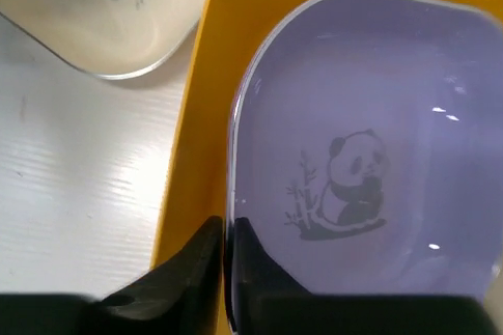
Measured along the approach axis, the fingertips are short of the plastic bin located at (x=214, y=94) by 64 millimeters.
In the pointing direction, the distance still to close between the jaws and the lavender plate located at (x=380, y=136) is 61 millimeters.
To bring the tool in line with the lavender plate located at (x=380, y=136), nudge it right.
To line the gripper up with the plastic bin located at (x=214, y=94), it needs to move 8 millimeters left.
